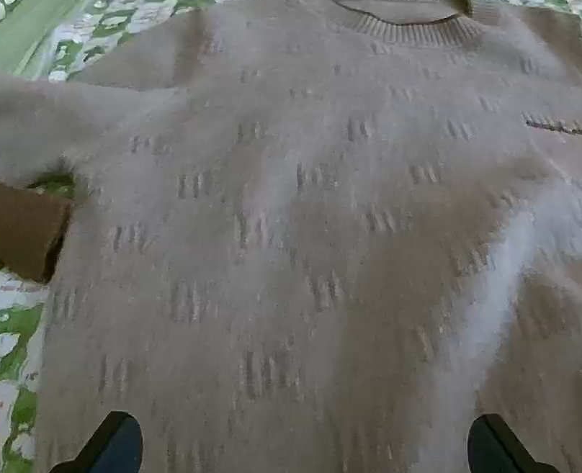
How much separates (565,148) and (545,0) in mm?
293

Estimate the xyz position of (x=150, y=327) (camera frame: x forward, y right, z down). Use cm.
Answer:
(19.1, -6.4, 4.0)

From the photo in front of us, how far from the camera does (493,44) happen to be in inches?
12.88

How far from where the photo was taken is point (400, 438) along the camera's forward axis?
0.501 feet

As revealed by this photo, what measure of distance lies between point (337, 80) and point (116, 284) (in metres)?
0.199

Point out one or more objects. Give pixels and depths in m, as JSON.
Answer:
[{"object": "beige fuzzy sweater", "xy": [328, 242], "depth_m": 0.214}]

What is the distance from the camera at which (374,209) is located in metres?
0.226

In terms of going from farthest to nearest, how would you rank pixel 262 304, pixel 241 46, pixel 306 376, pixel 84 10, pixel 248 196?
1. pixel 84 10
2. pixel 241 46
3. pixel 248 196
4. pixel 262 304
5. pixel 306 376

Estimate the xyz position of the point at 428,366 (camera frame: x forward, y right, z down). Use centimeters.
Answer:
(16.7, 5.6, 5.1)

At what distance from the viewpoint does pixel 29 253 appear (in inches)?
8.38

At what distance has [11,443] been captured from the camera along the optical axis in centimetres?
15.7

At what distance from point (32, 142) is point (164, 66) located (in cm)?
12.1

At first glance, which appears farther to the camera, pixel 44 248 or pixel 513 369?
pixel 44 248

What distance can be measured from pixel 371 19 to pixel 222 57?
5.25 inches

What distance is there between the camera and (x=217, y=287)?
20.1 centimetres

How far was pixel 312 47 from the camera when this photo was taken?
1.072 feet

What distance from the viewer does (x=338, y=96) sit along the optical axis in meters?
0.285
